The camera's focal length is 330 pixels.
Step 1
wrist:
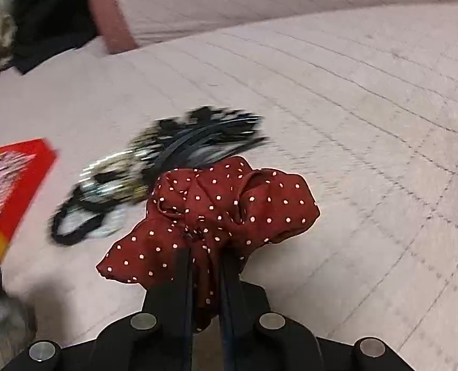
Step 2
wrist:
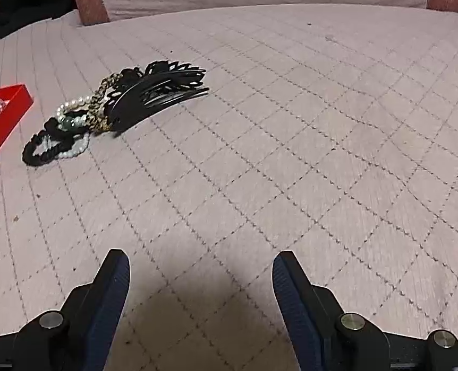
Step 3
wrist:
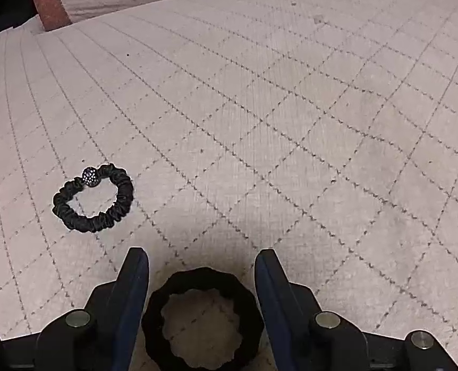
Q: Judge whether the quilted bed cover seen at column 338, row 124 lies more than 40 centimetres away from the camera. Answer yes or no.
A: no
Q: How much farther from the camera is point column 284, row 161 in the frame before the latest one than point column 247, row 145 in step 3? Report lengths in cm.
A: 4.0
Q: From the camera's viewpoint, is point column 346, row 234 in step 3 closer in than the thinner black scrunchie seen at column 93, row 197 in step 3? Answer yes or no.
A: yes
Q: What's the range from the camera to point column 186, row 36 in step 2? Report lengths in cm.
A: 42.3
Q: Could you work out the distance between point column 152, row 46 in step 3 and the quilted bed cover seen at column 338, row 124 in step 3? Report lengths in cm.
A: 22.0
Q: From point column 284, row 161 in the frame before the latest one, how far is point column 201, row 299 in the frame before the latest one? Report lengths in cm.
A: 12.3
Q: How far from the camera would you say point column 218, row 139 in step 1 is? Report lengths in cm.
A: 25.4
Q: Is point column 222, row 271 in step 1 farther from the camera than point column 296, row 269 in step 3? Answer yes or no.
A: no
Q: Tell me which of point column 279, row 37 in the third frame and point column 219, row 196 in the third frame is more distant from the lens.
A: point column 279, row 37 in the third frame
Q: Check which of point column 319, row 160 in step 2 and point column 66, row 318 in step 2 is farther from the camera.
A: point column 319, row 160 in step 2
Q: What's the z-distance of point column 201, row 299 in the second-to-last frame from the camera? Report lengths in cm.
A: 18.4
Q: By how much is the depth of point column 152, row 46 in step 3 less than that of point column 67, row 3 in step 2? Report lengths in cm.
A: 29.0
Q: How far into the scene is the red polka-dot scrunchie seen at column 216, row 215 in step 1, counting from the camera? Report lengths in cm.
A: 11.9
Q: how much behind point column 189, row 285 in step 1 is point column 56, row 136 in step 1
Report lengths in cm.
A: 29.0
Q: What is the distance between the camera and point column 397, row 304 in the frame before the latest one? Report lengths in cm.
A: 16.2
